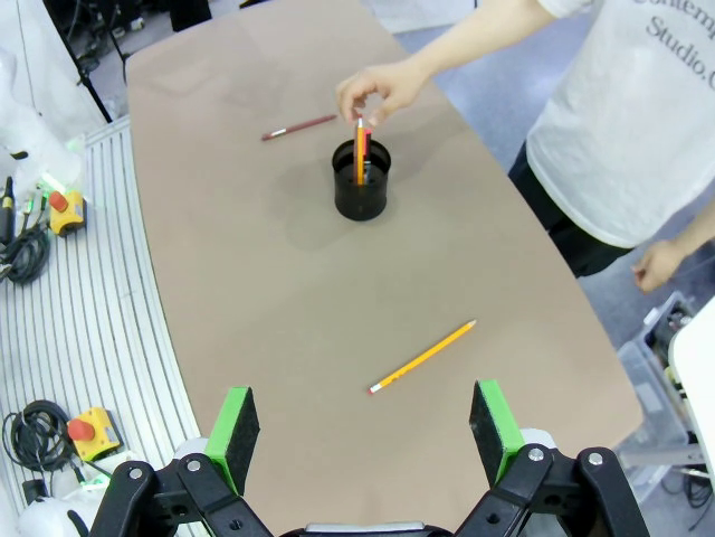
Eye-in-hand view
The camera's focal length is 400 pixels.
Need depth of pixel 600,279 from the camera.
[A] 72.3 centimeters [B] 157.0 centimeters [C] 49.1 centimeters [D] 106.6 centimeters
[B]
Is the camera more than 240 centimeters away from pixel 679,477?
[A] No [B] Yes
[A]
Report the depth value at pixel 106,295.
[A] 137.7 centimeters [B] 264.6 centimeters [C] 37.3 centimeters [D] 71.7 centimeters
[D]
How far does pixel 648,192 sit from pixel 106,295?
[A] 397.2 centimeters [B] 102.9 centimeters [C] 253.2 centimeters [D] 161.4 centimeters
[B]
